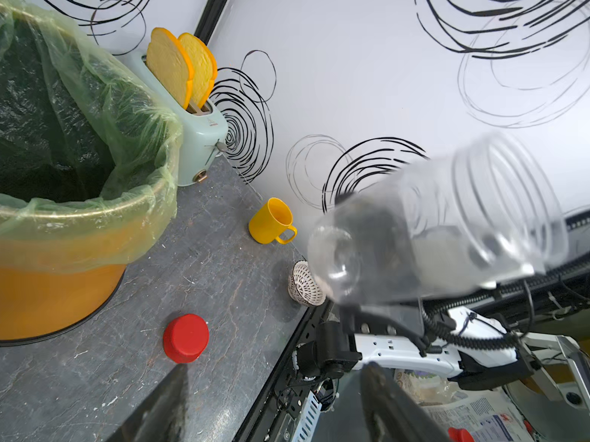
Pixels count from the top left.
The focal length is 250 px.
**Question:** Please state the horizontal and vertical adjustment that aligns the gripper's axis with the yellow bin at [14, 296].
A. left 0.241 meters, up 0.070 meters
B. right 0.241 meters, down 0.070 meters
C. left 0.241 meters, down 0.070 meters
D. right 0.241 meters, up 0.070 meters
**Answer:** C

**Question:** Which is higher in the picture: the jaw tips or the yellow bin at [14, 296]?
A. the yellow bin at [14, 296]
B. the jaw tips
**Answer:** A

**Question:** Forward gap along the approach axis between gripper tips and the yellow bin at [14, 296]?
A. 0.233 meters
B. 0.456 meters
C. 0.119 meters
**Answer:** C

